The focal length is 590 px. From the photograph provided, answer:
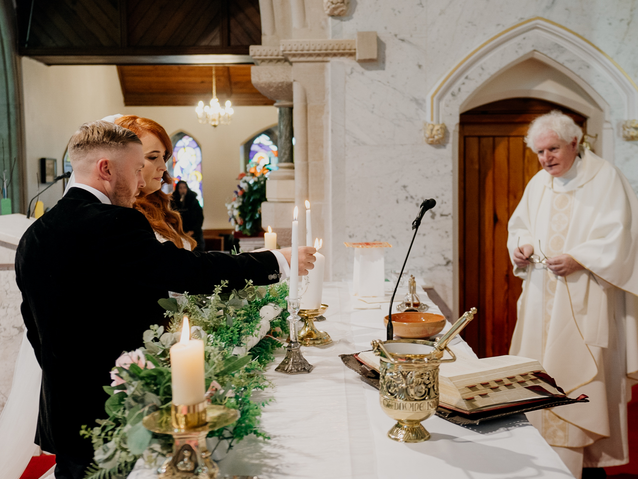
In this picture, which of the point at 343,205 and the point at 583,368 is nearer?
the point at 583,368

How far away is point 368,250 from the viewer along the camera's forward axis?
3092 mm

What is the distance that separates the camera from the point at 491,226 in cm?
489

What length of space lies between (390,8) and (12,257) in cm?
302

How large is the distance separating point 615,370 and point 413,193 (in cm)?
187

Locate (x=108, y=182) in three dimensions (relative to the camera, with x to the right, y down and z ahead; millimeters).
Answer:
(-634, -173, 1798)

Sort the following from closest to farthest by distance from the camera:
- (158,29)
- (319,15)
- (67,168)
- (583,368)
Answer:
(583,368) < (319,15) < (158,29) < (67,168)

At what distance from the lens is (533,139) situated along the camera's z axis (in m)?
3.20

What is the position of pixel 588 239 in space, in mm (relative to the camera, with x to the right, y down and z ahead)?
(1402, 1, 3061)

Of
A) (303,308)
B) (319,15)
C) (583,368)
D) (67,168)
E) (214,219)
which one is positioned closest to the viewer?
(303,308)

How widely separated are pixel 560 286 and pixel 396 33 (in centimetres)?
224

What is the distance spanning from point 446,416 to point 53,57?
6.98 metres

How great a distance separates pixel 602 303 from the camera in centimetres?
303

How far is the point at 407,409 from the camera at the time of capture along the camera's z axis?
137 cm

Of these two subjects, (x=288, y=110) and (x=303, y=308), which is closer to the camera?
(x=303, y=308)

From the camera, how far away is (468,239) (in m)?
4.90

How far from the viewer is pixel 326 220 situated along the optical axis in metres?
4.52

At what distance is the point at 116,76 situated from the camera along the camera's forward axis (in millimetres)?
12255

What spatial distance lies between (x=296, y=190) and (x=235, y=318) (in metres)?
2.81

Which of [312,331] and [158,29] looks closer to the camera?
[312,331]

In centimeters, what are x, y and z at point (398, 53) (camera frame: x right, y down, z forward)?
(59, -137, 433)

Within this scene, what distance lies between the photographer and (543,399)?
5.06ft

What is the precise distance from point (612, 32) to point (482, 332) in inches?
100
